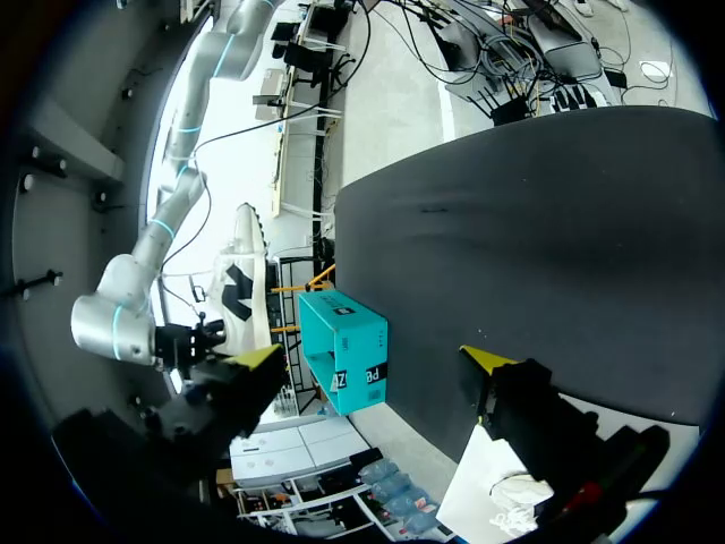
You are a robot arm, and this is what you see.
Which is closer to where the photo was taken from, pixel [403, 292] or pixel [236, 159]? -> Pixel [403, 292].
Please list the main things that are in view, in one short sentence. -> In view are a teal box, a dark table surface, a pale robot arm, a white shoe, tangled cables and some plastic bottles.
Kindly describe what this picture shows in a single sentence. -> The picture shows a wide-angle view of a cluttered indoor workspace, with gripper fingers with yellow parts near a teal box beside a dark surface and a pale robot arm on the left.
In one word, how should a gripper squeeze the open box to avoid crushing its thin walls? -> Gently.
Compute the norm of the vector from pixel [236, 159] to the teal box at [346, 353]. -> 3220mm.
Next, the distance between pixel [528, 141] and pixel [400, 421]. -> 2373mm.
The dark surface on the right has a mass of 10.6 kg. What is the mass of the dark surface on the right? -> Its mass is 10.6 kg.
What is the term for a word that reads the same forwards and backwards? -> A palindrome.
